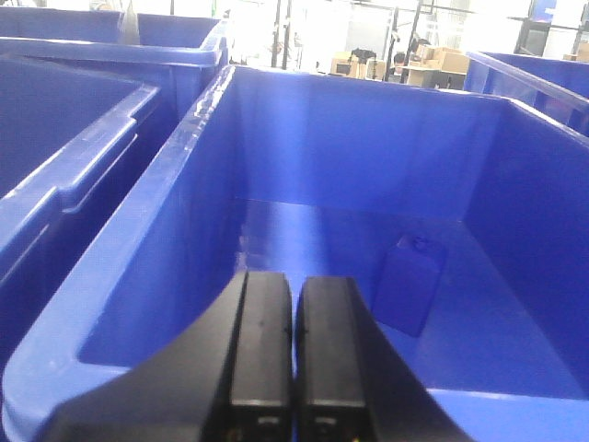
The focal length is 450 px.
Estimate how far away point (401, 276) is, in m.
0.379
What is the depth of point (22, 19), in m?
0.738
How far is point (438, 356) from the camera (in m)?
0.381
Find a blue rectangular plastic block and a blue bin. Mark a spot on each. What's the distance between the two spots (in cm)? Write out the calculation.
Blue rectangular plastic block: at (414, 262), depth ≈ 37.0 cm
Blue bin: at (299, 175), depth ≈ 58.2 cm
Offset in the image plane ≈ 11.9 cm
Depth offset = 58.2 − 37.0 = 21.2 cm
Straight-line distance = √(offset in the image plane² + depth offset²) = √(11.9² + 21.2²) = 24.3 cm
